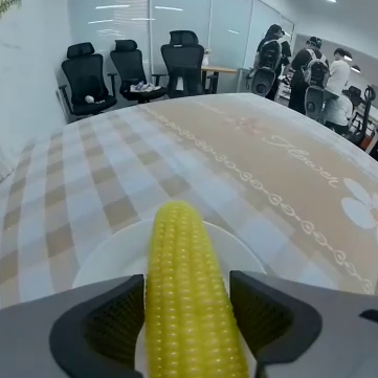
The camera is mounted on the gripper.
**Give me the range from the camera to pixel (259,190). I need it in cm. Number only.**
19.5

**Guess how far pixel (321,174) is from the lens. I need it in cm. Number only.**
23.2

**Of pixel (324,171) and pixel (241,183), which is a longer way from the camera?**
pixel (324,171)

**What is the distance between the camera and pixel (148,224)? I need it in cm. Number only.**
14.1

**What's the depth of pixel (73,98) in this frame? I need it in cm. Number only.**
154.7

